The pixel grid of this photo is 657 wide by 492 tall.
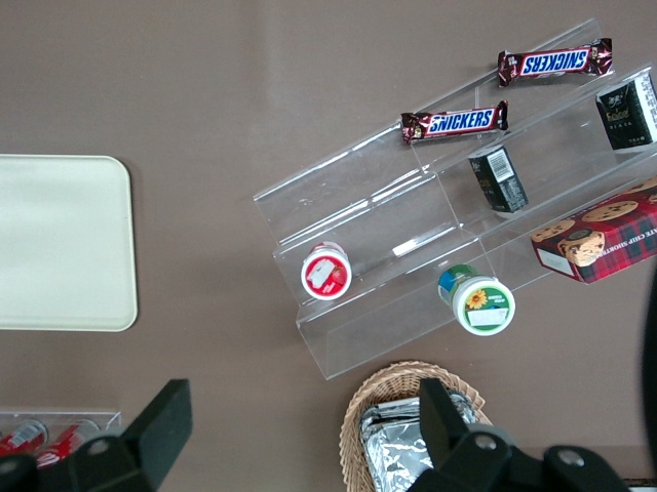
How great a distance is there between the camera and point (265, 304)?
0.600 m

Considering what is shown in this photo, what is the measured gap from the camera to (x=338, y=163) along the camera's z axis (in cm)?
55.8

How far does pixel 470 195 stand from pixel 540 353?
0.260 metres

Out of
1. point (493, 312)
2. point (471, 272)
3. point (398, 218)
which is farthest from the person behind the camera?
point (398, 218)

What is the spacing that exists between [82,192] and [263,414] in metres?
0.420

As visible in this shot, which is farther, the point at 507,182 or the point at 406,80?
the point at 406,80

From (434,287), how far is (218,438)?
0.410 metres

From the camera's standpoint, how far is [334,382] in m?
0.620

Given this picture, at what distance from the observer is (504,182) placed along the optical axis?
0.440 metres

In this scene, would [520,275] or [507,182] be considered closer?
[507,182]

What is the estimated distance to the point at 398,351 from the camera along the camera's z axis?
611 mm

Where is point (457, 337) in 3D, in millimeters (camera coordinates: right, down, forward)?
(182, 141, 606)

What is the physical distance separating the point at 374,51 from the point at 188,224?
349 mm

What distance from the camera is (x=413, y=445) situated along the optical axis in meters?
0.540

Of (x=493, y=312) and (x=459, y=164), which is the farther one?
(x=459, y=164)

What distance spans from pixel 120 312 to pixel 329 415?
349 mm

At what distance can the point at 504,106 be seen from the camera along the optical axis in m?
0.504

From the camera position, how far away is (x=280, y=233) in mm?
577

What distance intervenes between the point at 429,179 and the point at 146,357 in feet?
1.620

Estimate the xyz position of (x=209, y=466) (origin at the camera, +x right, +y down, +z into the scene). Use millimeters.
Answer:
(-197, 354, 646)

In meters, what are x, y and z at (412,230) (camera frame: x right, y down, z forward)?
(0.109, -0.018, 0.576)

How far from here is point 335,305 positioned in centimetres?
51.6

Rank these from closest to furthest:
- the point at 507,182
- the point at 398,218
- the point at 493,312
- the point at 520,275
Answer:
the point at 493,312
the point at 507,182
the point at 520,275
the point at 398,218
